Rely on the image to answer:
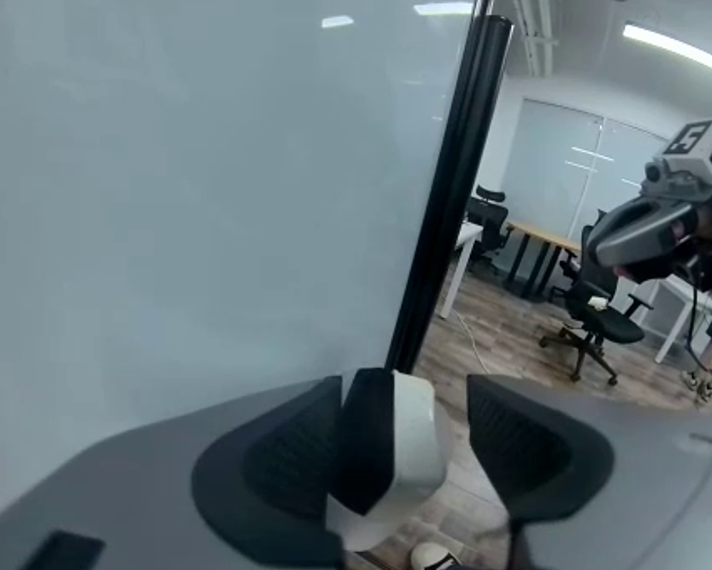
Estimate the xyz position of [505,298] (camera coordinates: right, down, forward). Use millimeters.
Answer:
(1565, 173, 2377)

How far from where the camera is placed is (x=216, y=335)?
7.0cm

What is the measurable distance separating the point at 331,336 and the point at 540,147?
354.9 centimetres

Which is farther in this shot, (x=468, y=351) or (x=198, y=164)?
(x=468, y=351)

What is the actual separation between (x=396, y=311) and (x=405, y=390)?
7.5 centimetres

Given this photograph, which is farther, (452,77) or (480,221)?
(480,221)

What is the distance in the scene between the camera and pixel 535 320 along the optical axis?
6.762ft

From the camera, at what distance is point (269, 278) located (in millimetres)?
78

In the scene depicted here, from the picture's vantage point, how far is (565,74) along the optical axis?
1.778m

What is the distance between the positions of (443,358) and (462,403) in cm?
34.9

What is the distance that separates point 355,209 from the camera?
9.5 centimetres

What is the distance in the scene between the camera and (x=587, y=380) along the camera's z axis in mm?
1387

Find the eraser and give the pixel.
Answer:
(391, 445)

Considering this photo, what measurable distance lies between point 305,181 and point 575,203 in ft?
11.761

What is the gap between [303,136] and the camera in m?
0.063

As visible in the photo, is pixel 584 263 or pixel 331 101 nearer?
pixel 331 101

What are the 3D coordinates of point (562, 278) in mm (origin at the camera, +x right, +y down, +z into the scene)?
(2531, -21, 2498)

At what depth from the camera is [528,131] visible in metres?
2.308
